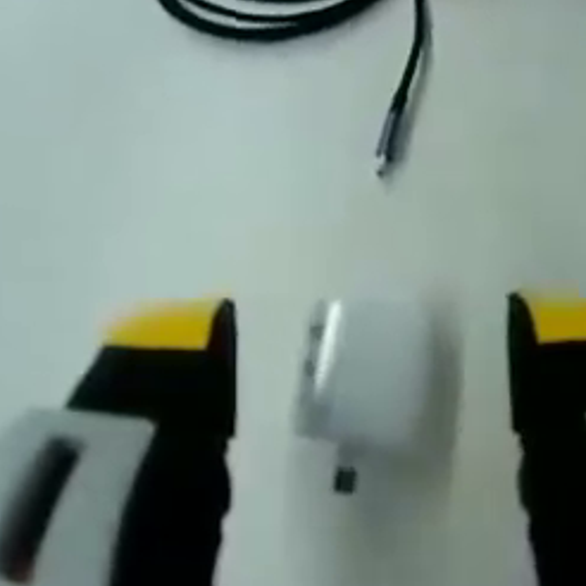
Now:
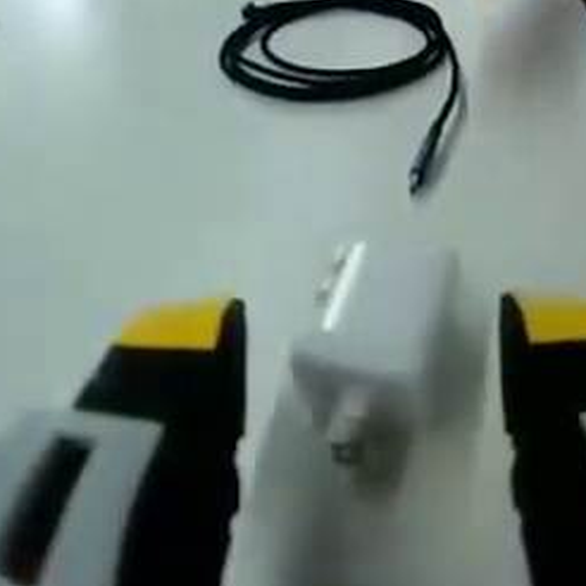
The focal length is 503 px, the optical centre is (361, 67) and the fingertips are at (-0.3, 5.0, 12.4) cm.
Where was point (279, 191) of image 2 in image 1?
[239, 167]
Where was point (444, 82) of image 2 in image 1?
[406, 21]
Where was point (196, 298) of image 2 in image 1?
[184, 299]
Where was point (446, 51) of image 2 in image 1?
out of view
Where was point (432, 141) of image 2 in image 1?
[397, 111]
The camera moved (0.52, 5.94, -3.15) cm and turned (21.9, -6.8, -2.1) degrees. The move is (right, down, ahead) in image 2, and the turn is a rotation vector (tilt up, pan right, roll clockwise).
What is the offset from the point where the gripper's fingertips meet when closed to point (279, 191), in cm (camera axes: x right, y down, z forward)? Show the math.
In image 1: (239, 167)
Lens distortion: small
With the camera's turn undone = (239, 167) rotated by (-21.9, 6.8, 2.1) degrees = (279, 385)
Shift in y = 385 - 191 = 194 px
Pixels from centre = 385 - 67 = 318 px
Depth = (focal length × move down - pixels from centre × move ahead) / shift = (503 × 5.94 - 318 × (-3.15)) / 194 = (2987.82 - (-1001.7)) / 194 = 3989.52 / 194 = 20.6 cm
Right of the camera ≈ -3.5 cm
Down from the camera ≈ 5.3 cm
From the fingertips = (right, down, depth) - fingertips = (-3.5, 5.3, 20.6) - (-0.3, 5.0, 12.4) = (-3.2, 0.3, 8.2) cm
Is that point where the fingertips would close? no
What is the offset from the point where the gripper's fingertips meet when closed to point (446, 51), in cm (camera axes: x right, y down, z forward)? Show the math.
In image 1: out of view, so can't triangulate
Depth by eye ≈ 30.4 cm
Right of the camera = (x - centre x) × depth / focal length = (446 - 361) × 30.4 / 503 = 5.1 cm
Down from the camera = (y - centre y) × depth / focal length = (51 - 67) × 30.4 / 503 = -1.0 cm
From the fingertips = (right, down, depth) - fingertips = (5.1, -1.0, 30.4) - (-0.3, 5.0, 12.4) = (5.4, -6.0, 18.0) cm
Is that point where the fingertips would close? no
